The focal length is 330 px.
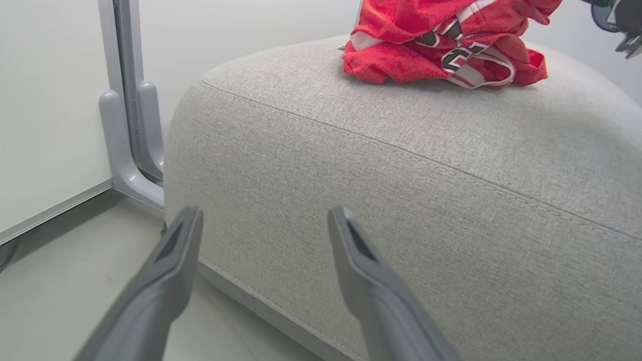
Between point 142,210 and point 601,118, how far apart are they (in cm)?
69.4

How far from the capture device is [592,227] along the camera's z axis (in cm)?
23.1

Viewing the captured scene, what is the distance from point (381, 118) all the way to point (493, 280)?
0.15 m

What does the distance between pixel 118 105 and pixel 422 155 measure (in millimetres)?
511

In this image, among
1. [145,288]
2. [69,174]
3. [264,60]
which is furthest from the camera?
[69,174]

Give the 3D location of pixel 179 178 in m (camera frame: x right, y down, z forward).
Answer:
(-0.165, -0.003, 0.372)

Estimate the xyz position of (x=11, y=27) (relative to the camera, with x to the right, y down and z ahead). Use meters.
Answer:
(-0.377, -0.190, 0.354)

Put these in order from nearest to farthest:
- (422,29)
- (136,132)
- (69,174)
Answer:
1. (422,29)
2. (69,174)
3. (136,132)

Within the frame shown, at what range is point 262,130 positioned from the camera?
30.8 cm

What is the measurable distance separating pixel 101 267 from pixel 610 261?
61.1 cm

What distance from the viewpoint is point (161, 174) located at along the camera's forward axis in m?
0.65

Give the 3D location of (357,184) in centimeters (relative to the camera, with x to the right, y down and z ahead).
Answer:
(3.0, 0.3, 27.5)

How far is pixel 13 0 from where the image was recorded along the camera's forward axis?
1.138 ft

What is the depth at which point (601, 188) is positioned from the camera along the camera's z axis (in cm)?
24.5

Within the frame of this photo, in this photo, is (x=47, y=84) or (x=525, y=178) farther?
(x=47, y=84)

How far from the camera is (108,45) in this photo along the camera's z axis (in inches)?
19.13

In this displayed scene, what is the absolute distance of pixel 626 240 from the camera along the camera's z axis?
225 millimetres

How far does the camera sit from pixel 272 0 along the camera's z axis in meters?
0.83

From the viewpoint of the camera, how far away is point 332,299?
31.9cm

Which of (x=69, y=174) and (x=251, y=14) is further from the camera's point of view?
(x=251, y=14)

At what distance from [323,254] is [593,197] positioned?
199mm

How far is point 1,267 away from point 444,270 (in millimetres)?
624

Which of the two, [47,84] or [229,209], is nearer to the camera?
[229,209]
